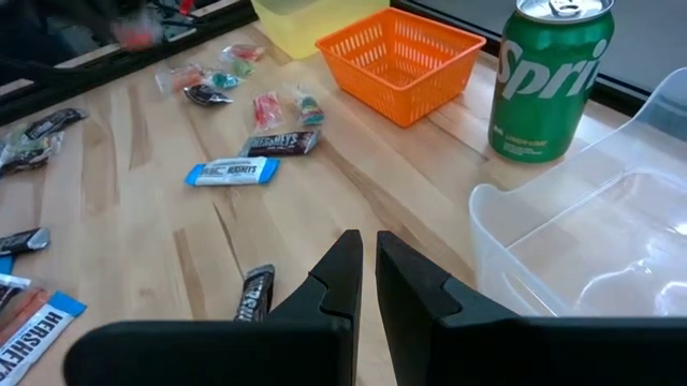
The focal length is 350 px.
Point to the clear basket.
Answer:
(601,241)

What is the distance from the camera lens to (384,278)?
0.089m

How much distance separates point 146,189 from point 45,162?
193 millimetres

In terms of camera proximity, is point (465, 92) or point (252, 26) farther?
point (252, 26)

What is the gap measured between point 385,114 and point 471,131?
8.8 centimetres

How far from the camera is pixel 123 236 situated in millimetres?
332

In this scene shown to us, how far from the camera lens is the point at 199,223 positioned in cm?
32.5

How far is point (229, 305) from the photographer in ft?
0.863

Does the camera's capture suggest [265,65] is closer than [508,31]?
No

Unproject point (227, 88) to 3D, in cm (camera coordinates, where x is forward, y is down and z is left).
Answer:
(48.5, -14.3, 16.0)

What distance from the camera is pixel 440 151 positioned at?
32.6 cm

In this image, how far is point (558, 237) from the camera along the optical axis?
246mm

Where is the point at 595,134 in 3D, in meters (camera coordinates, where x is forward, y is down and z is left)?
(0.304, -0.050, -0.222)

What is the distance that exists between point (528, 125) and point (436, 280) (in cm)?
23.2

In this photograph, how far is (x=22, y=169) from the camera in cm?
44.7

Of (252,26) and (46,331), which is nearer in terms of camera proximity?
(46,331)

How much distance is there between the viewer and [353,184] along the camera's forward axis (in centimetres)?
31.9

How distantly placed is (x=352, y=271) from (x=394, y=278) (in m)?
0.011
